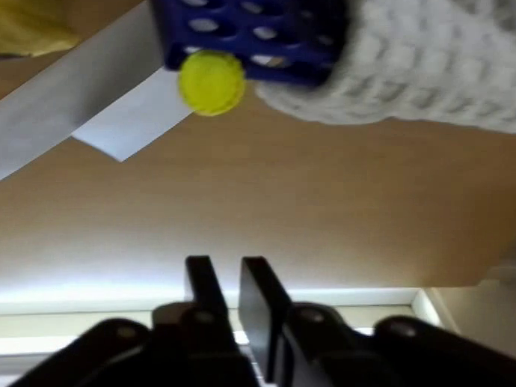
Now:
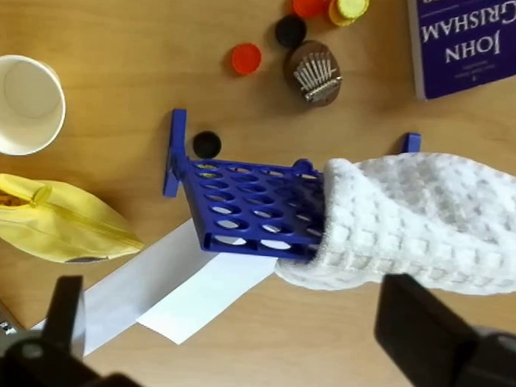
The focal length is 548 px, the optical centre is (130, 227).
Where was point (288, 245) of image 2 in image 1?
[288, 62]
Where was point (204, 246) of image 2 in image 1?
[169, 61]
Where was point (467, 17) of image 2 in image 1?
out of view
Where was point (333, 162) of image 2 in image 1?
out of view
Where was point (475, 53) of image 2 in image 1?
out of view
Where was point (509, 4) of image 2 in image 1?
out of view
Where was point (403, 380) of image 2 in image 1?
[362, 197]
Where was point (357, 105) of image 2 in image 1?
out of view
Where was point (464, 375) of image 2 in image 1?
on the gripper
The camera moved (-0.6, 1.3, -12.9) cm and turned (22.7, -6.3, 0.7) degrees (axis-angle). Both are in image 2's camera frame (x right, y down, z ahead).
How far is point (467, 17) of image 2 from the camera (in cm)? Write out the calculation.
Same point in image 1: out of view, so can't triangulate
Estimated depth ≈ 53.8 cm
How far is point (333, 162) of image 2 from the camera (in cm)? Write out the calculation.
Same point in image 1: out of view, so can't triangulate
Estimated depth ≈ 49.1 cm
